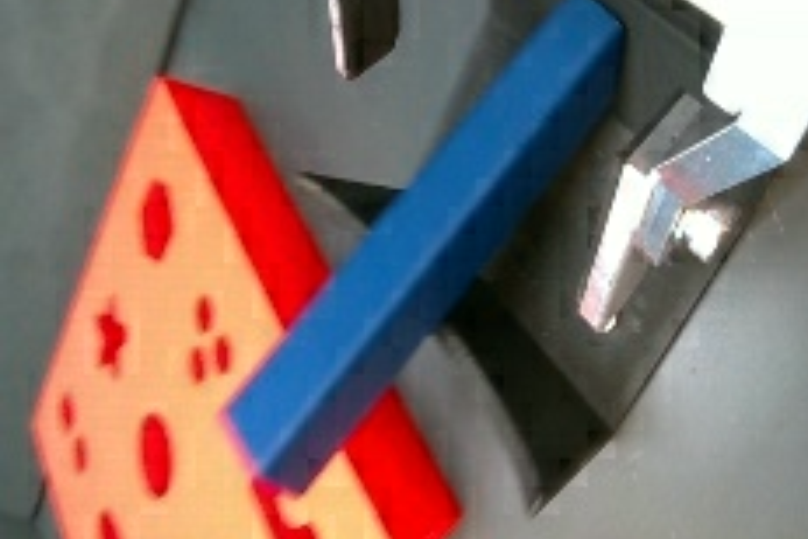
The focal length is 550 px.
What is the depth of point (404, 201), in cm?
16.7
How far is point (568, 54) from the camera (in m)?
0.174
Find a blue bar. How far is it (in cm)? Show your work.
Pixel: (463, 204)
Edges: (389, 207), (473, 275)
Size in the image = sqrt((473 - 389)^2 + (275 - 207)^2) = 108 px
True size: about 3.3 cm
Distance = focal length * true size / size in the image = 550 * 3.3 / 108 = 16.8 cm
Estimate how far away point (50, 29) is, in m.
0.350
